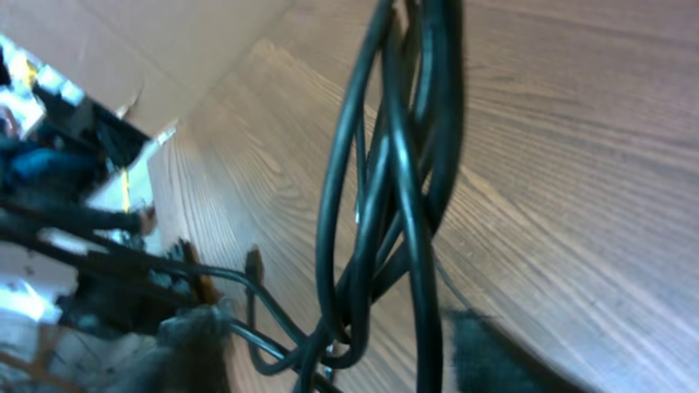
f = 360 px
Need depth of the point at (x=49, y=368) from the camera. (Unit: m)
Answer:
It's roughly 1.787 m from the lens.
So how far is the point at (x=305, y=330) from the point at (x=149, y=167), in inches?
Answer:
Around 26.6 in, point to point.
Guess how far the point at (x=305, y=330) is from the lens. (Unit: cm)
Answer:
It's roughly 39.3 cm from the lens.
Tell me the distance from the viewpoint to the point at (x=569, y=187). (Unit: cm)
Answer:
I'd estimate 31.6 cm.
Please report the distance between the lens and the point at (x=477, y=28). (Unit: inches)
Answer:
Roughly 18.8 in.
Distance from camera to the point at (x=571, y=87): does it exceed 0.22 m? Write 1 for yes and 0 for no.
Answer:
1
